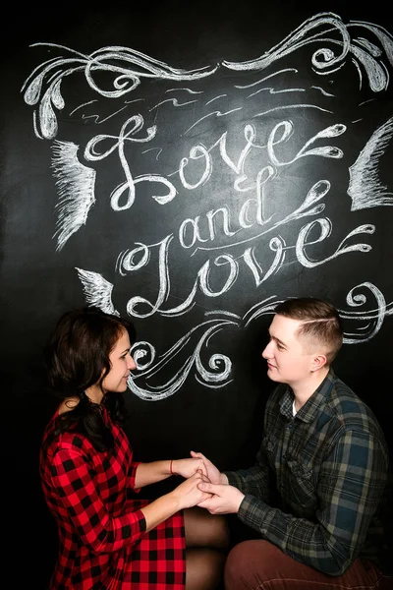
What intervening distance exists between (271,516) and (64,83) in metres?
2.27

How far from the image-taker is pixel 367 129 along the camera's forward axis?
248 cm

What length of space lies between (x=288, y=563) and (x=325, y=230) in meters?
1.53

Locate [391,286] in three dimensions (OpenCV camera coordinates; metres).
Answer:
(1.00, -0.04, 2.53)

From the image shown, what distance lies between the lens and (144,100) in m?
2.54

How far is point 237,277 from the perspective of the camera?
2.57 metres

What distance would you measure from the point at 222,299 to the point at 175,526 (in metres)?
1.11

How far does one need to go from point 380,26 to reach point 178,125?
3.64ft

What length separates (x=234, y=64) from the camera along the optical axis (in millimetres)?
2504

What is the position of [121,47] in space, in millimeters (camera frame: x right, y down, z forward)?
(-387, -1272, 2539)

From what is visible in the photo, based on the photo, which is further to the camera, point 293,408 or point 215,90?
point 215,90

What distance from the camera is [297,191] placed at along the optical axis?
251 cm

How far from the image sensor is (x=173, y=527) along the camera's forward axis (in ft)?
6.66

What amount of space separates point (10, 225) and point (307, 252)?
1.56 m

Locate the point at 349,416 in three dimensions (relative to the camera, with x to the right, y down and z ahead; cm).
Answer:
(56, 44, 180)

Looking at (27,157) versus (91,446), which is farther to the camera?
(27,157)

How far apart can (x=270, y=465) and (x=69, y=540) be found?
0.90m

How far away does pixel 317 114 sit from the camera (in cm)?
249

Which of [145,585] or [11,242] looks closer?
[145,585]

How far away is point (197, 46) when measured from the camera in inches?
99.0

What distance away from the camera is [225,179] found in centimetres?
253
